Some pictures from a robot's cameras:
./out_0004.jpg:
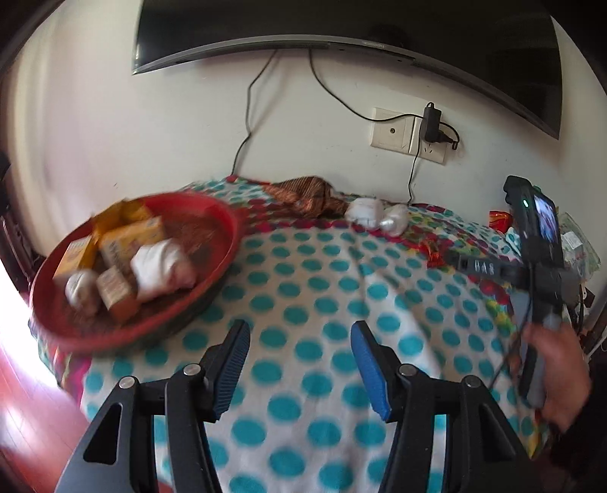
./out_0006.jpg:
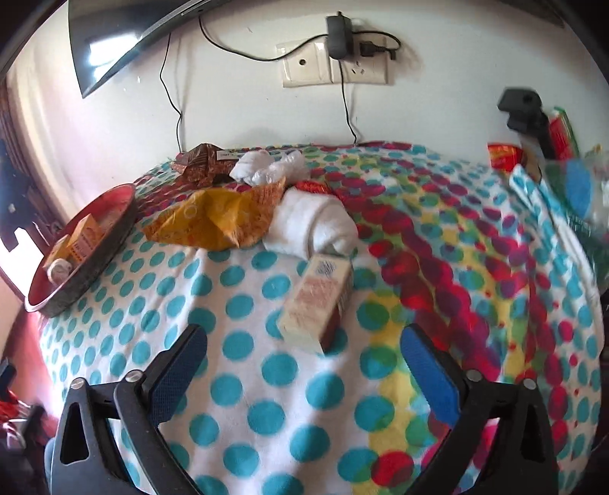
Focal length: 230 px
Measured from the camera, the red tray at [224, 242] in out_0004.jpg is 30.5 centimeters away.
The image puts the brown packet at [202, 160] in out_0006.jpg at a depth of 29.9 centimeters.
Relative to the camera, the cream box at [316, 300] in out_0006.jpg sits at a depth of 14.0 centimeters.
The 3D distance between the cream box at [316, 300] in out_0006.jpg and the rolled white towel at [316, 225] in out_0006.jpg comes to 6.2 centimeters.
